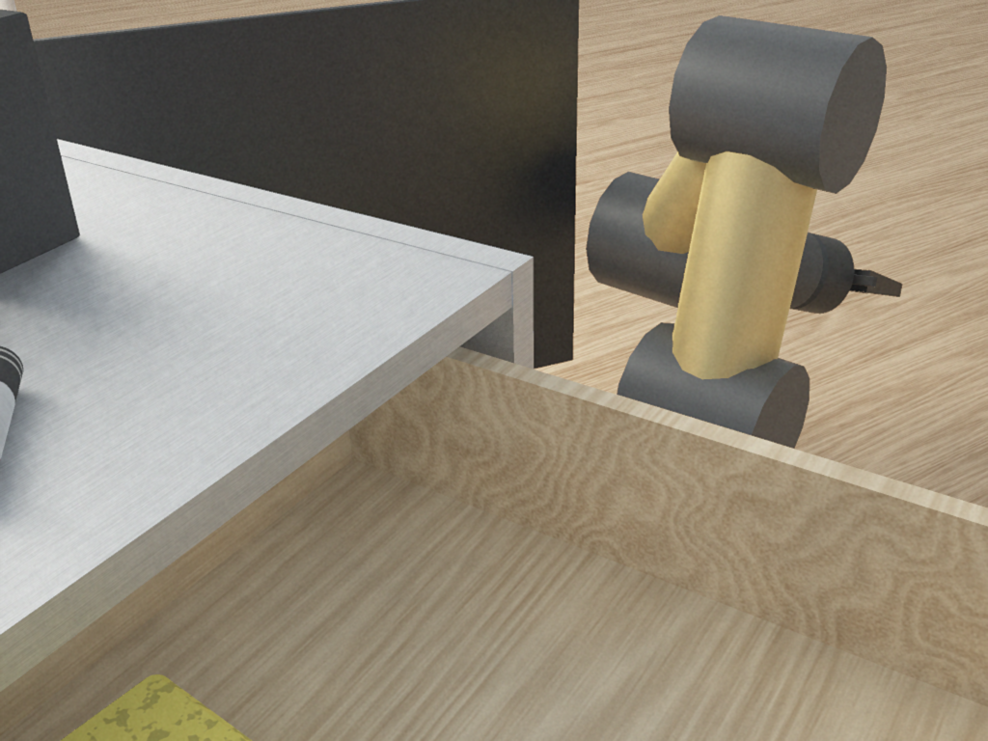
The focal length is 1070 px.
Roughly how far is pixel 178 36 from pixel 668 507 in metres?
0.599

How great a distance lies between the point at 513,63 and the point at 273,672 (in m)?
0.667

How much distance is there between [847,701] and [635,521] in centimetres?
8.3

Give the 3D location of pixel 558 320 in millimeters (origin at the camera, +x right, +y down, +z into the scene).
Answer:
(62, -48, 1031)

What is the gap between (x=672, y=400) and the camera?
76.4 centimetres

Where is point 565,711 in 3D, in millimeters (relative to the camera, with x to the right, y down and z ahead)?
(21, 98, 308)

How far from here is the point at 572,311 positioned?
1032 mm

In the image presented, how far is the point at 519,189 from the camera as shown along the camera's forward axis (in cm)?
94.7

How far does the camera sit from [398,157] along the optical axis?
0.890 meters

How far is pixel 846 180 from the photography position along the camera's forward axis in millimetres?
719

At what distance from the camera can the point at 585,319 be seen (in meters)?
1.327

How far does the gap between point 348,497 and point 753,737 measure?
170 mm

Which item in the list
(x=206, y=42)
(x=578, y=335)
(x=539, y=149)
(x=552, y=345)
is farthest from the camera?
(x=578, y=335)

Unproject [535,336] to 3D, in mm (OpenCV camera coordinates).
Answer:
(40, -33, 1030)

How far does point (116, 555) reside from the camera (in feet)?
0.774

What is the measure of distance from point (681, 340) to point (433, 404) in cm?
42.2

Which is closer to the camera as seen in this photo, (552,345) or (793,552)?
(793,552)

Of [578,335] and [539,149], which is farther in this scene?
[578,335]

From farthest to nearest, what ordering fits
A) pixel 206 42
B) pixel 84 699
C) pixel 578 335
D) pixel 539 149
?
pixel 578 335 > pixel 539 149 > pixel 206 42 > pixel 84 699

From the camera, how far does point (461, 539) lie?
37.5cm

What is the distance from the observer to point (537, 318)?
102.1cm

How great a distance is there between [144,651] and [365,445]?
0.373 feet
